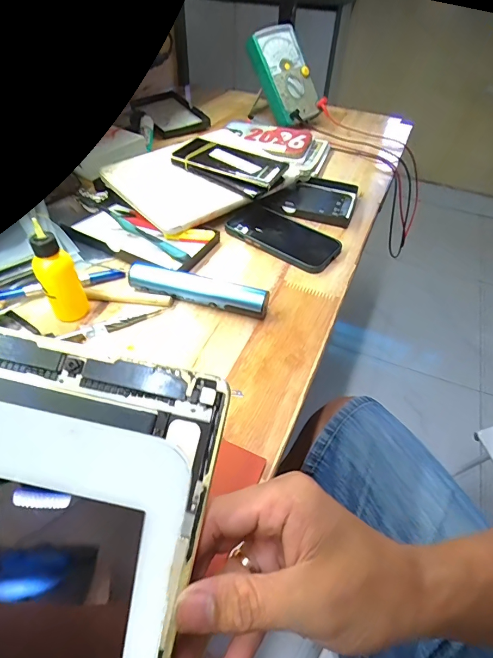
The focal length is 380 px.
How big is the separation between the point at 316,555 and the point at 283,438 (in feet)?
0.459

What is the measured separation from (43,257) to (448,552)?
1.250 ft

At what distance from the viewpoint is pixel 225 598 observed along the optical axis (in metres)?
0.169

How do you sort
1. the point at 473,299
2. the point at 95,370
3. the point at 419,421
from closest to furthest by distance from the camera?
the point at 95,370
the point at 419,421
the point at 473,299

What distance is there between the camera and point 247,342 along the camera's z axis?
38.9cm

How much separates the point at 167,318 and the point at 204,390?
0.223 meters

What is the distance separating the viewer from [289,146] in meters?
0.668

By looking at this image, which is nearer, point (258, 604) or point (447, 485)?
point (258, 604)

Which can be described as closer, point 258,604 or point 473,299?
point 258,604

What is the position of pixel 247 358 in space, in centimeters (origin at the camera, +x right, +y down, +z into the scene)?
(0.1, 2.8, 37.4)

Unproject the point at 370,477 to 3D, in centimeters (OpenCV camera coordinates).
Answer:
(14.8, 17.8, 45.7)

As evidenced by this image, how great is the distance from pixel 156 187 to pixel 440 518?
575 mm

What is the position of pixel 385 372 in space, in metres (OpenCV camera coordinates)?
(0.454, 0.141, 1.249)

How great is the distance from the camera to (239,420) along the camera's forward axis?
0.329 metres

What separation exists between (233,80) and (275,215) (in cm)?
66.1

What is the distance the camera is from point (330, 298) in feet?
1.435

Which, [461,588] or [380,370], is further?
[380,370]

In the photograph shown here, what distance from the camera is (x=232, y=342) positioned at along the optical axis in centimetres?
39.2

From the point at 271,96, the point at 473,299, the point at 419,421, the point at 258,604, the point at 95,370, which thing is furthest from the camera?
the point at 473,299

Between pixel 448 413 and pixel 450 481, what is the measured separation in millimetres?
847

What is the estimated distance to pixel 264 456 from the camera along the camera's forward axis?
11.88 inches

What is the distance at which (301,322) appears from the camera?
411 mm

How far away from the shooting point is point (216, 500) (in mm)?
195
